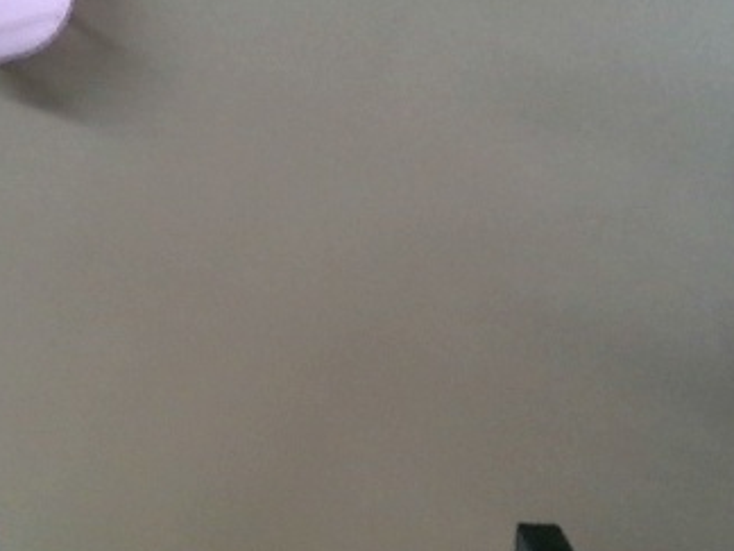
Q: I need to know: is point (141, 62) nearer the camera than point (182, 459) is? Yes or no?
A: yes
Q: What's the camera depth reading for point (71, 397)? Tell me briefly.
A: The z-distance from the camera to point (71, 397) is 498 mm.
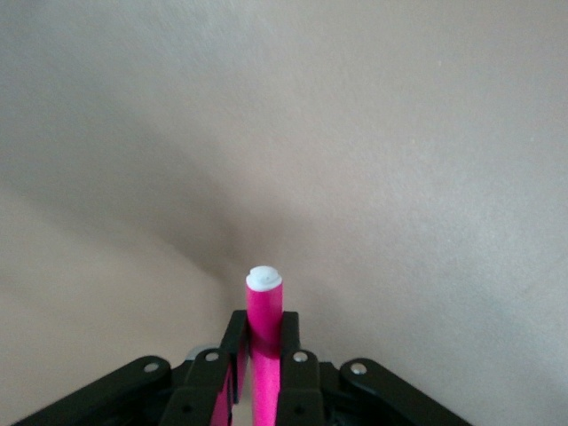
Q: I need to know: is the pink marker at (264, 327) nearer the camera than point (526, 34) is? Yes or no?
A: yes
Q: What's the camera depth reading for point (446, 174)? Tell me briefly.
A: The z-distance from the camera to point (446, 174) is 188 mm.
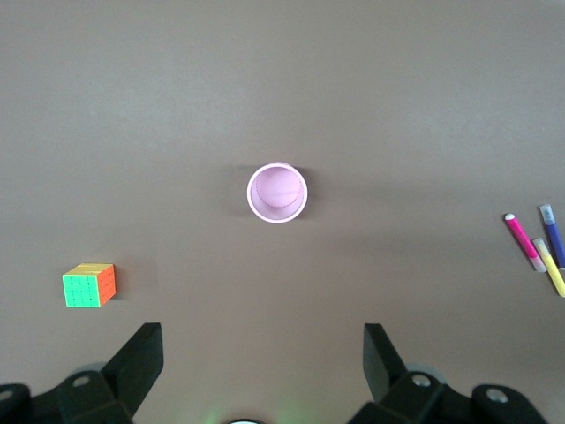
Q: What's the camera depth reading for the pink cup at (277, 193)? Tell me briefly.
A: The z-distance from the camera to the pink cup at (277, 193) is 603 mm.
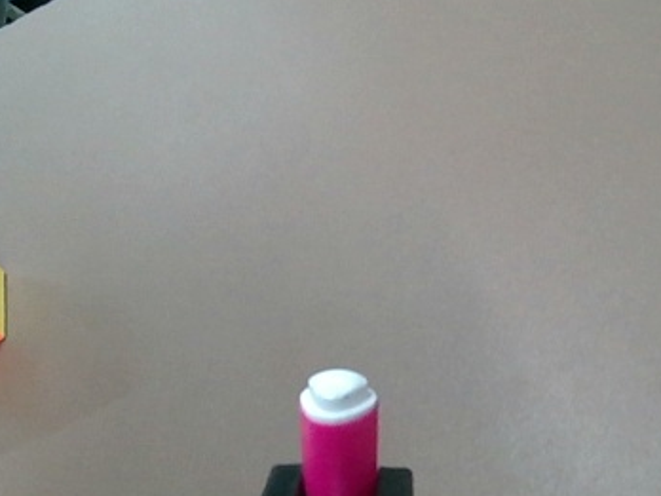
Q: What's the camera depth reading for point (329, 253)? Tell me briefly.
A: The z-distance from the camera to point (329, 253) is 406 mm.
